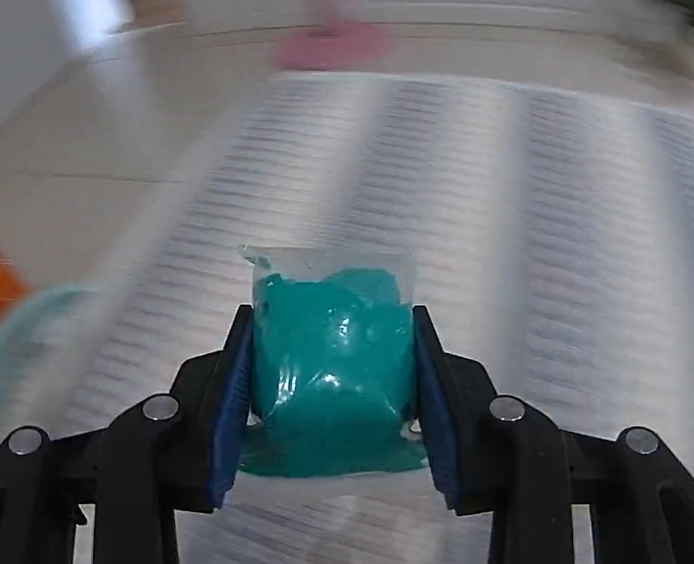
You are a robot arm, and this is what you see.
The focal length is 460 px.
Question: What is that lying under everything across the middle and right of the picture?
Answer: A striped, ribbed cloth or mat

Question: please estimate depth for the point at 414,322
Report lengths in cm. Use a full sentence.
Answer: The camera is separated from the point at 414,322 by 10.9 cm.

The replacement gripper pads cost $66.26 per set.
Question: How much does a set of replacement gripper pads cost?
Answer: $66.26

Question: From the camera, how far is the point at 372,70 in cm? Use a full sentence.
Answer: The camera is separated from the point at 372,70 by 123.9 cm.

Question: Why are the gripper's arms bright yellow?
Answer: The gripper's arms aren't yellow; they're black.

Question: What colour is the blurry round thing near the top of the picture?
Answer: The blurry round thing near the top is pink.

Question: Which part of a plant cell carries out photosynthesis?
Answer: The chloroplast

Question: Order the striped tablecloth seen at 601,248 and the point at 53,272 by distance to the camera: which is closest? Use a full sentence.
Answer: Looking at the striped tablecloth seen at 601,248 and the point at 53,272, the camera sits closer to the striped tablecloth seen at 601,248.

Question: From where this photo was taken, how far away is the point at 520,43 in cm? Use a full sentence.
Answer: The estimated depth of the point at 520,43 from the camera is 124.8 cm.

